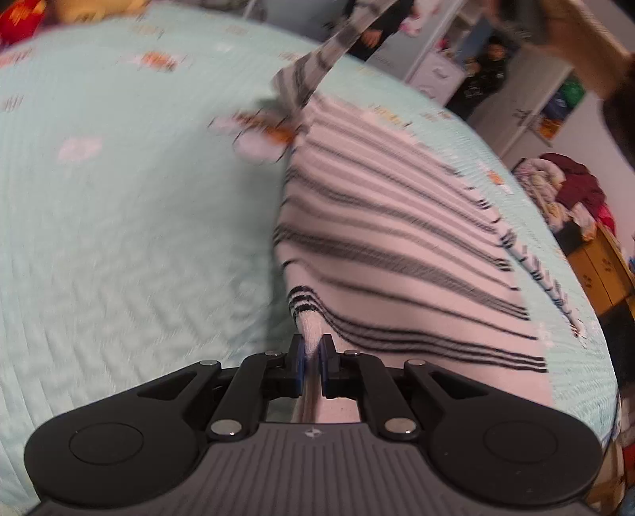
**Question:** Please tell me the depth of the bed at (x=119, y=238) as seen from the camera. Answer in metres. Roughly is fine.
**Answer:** 0.18 metres

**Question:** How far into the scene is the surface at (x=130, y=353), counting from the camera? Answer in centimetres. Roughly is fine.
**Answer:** 14 centimetres

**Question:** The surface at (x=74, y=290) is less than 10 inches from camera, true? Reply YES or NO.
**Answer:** YES

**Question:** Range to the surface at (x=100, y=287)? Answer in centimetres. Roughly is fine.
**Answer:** 15 centimetres

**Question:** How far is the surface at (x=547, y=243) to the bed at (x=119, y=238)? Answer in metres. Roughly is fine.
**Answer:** 1.07 metres

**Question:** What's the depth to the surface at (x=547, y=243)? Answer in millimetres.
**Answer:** 740 millimetres

